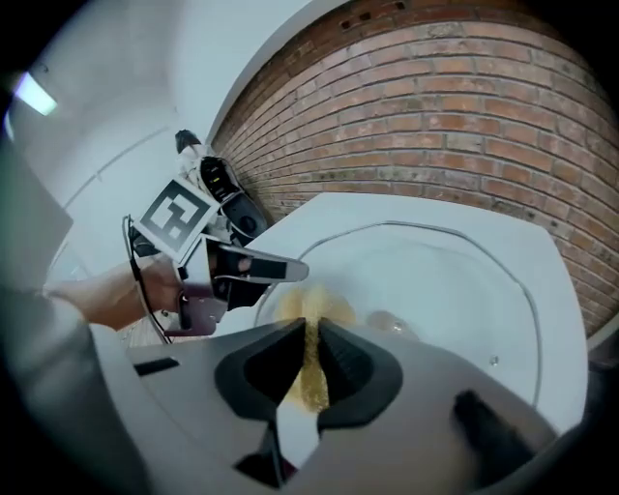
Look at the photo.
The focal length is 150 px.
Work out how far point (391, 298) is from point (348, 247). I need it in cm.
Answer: About 14.6 cm, straight-line.
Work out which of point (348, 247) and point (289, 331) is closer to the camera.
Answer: Should be point (289, 331).
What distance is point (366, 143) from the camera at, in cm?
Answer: Approximately 47.9 cm.
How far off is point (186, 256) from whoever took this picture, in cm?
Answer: The depth is 11.0 cm.
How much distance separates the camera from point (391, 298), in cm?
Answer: Maybe 20.1 cm.
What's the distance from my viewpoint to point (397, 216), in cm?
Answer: It's 35.0 cm away.
